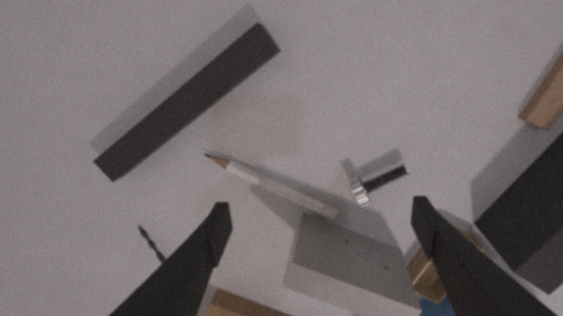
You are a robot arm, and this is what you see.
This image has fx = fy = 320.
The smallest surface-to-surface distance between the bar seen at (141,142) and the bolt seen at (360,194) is 0.116 meters.
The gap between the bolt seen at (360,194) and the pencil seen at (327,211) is 0.024 meters.
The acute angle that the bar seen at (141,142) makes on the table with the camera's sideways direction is 38°.
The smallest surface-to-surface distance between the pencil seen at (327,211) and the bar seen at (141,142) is 0.027 meters.
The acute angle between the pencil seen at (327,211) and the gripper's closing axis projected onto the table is 28°.
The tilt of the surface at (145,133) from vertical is 90°.
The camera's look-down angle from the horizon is 70°.
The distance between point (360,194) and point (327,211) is 0.041 meters.
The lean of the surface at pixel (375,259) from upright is 0°.
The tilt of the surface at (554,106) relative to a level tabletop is 0°.
